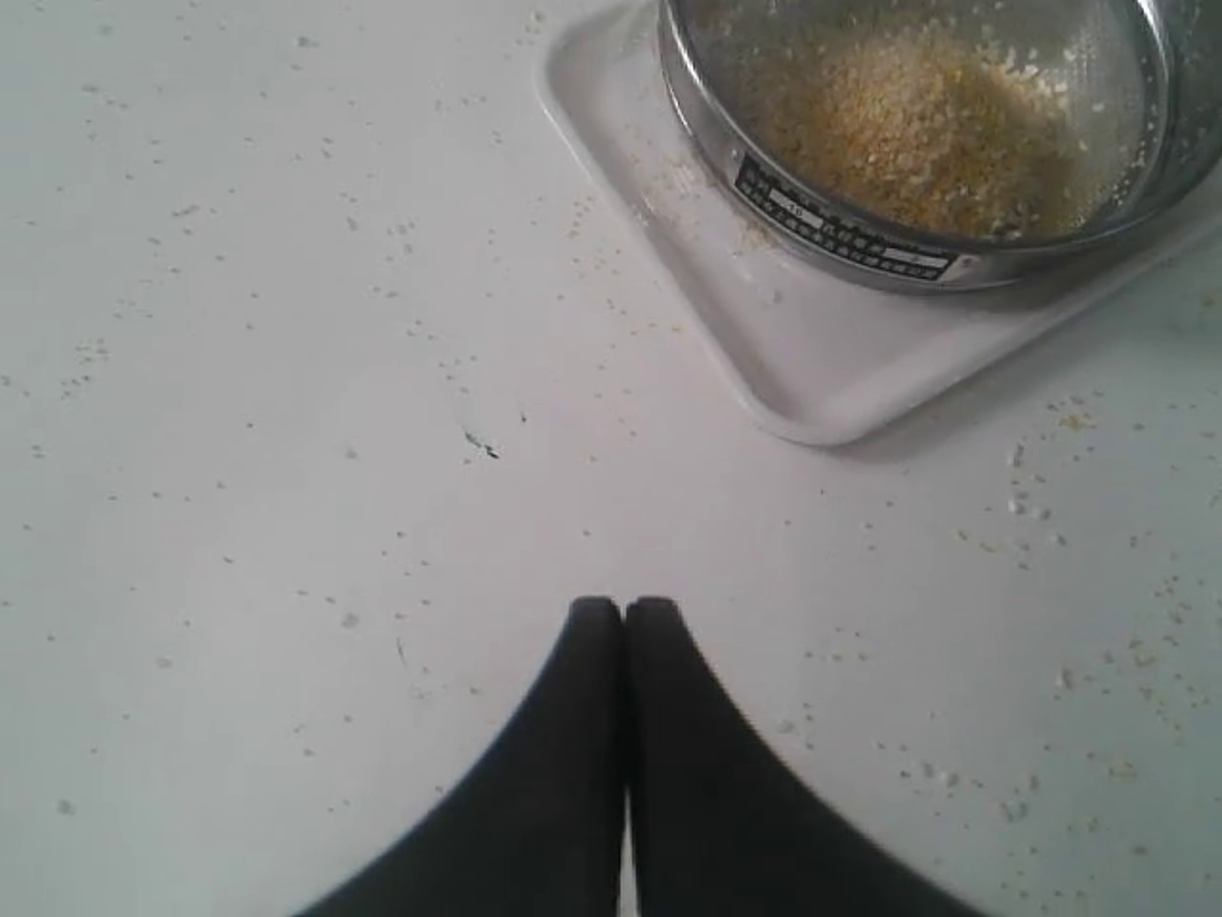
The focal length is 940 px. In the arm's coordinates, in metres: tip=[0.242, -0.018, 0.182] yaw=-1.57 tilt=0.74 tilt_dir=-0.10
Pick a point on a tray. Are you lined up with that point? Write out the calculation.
Tray: pixel (823, 354)
Spot straight below the gripper: (558, 734)
Error right in the image ≈ 0.089 m
Error up in the image ≈ 0.124 m
Image right, in the arm's axes = (cos(yaw), sin(yaw)) = (cos(-1.57), sin(-1.57)) = (0.001, -1.000)
Image up, in the arm's axes = (-sin(yaw), cos(yaw)) = (1.000, 0.001)
Move = error right × image right + error up × image up = 0.089 × (0.001, -1.000) + 0.124 × (1.000, 0.001) = (0.124, -0.089) m
Target = tip + move = (0.242, -0.018) + (0.124, -0.089) = (0.366, -0.107) m
Distance to move = √(0.124² + (-0.089)²) = 0.153 m
Lined up (within 0.02 m)? 0.153 ≥ 0.02, so no
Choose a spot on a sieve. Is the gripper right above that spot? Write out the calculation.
Sieve: pixel (919, 132)
Spot straight below the gripper: (558, 734)
Error right in the image ≈ 0.118 m
Error up in the image ≈ 0.194 m
Image right, in the arm's axes = (cos(yaw), sin(yaw)) = (cos(-1.57), sin(-1.57)) = (0.001, -1.000)
Image up, in the arm's axes = (-sin(yaw), cos(yaw)) = (1.000, 0.001)
Move = error right × image right + error up × image up = 0.118 × (0.001, -1.000) + 0.194 × (1.000, 0.001) = (0.194, -0.118) m
Target = tip + move = (0.242, -0.018) + (0.194, -0.118) = (0.436, -0.136) m
Distance to move = √(0.194² + (-0.118)²) = 0.227 m
Lined up (within 0.02 m)? 0.227 ≥ 0.02, so no
